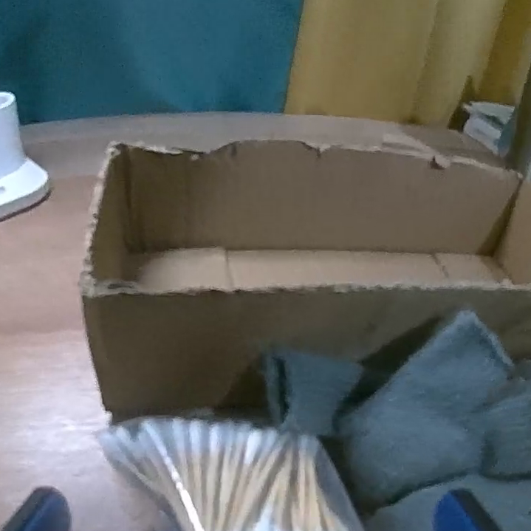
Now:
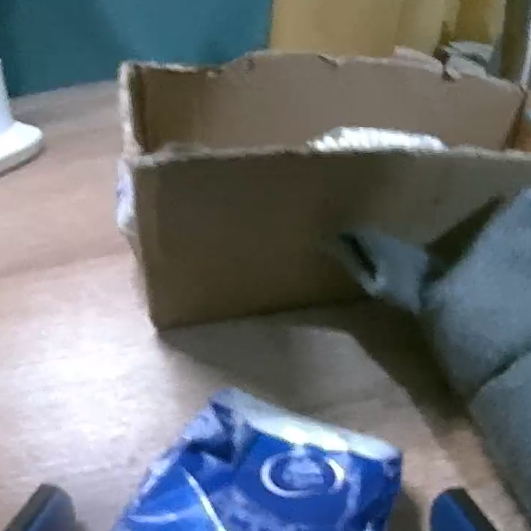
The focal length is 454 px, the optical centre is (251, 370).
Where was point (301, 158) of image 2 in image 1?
[227, 294]
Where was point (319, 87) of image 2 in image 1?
[302, 173]
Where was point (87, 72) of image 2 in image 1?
[109, 106]
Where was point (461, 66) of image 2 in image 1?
[480, 127]
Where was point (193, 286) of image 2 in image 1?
[142, 383]
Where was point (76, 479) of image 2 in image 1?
out of view
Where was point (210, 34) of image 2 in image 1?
[229, 79]
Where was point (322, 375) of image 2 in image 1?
hidden
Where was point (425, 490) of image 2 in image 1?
out of view
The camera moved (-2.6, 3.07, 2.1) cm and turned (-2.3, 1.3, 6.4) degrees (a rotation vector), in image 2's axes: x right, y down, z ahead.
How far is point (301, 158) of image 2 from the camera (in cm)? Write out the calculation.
In image 1: (227, 294)
Lens distortion: too large to triangulate
Depth by eye: about 11.4 cm
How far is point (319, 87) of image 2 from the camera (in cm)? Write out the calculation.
In image 1: (302, 173)
Lens distortion: too large to triangulate
Depth by eye: about 20.4 cm
